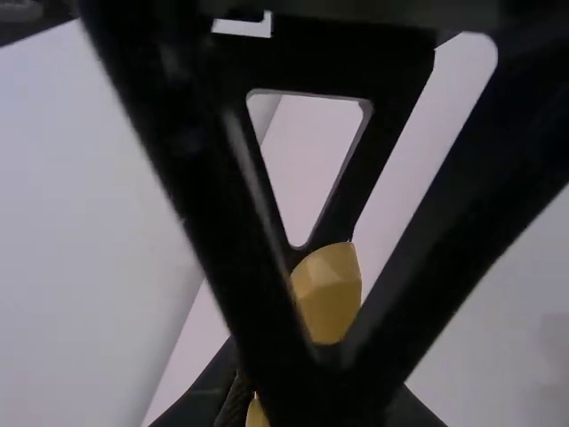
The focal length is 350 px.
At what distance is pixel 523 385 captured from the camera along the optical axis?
0.234 meters

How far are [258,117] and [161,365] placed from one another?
398 mm

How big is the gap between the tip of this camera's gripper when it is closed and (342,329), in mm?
31

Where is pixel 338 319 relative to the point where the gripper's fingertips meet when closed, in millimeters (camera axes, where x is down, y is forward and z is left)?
(-14, -26, -9)

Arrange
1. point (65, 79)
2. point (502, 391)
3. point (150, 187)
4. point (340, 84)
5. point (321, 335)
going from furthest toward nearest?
point (150, 187) > point (65, 79) > point (502, 391) > point (340, 84) > point (321, 335)

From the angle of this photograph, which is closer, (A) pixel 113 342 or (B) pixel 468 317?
(B) pixel 468 317

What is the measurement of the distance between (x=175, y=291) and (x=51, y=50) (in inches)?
12.82

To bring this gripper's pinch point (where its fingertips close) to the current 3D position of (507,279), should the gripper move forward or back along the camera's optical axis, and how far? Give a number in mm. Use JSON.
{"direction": "forward", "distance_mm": 167}

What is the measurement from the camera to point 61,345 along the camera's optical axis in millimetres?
414

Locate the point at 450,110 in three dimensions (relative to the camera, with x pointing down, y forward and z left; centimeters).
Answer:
(-10.5, 34.2, -15.7)

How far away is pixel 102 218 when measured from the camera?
416mm

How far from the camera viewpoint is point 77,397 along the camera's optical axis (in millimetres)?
439

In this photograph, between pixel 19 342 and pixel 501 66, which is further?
pixel 19 342

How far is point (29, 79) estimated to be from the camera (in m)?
0.344

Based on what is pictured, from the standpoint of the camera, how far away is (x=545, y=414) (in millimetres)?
222

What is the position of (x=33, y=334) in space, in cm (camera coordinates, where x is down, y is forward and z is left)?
(13.5, 39.3, 29.6)

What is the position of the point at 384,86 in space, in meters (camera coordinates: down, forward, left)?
(-0.035, 0.094, -0.025)

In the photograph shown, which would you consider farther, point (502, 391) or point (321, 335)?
point (502, 391)

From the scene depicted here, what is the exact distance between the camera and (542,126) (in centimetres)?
3.7

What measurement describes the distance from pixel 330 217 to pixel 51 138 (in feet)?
1.265

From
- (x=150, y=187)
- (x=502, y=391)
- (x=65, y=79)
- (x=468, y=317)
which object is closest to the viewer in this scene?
(x=502, y=391)

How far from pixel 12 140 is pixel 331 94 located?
1.271ft

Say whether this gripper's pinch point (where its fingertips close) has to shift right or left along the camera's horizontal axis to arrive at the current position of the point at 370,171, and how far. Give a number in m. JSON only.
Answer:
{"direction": "right", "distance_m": 0.022}

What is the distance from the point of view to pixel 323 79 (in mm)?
92

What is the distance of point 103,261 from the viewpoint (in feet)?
1.402

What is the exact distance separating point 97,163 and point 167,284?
0.189 metres

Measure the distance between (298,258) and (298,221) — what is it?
326mm
